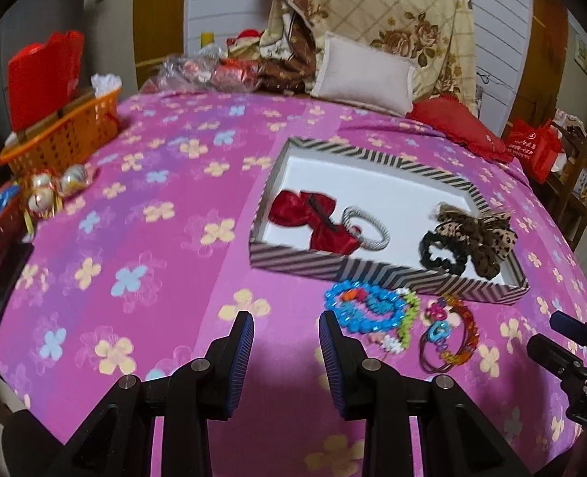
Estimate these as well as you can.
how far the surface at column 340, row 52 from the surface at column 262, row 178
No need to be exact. Looks like 875 millimeters.
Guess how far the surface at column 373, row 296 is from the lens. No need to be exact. Its depth is about 203 millimeters.
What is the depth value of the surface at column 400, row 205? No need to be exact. About 317 millimeters from the camera.
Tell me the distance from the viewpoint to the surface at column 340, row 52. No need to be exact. Estimated at 807 millimeters.
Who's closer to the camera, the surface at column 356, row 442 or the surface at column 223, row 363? The nearer one is the surface at column 223, row 363.
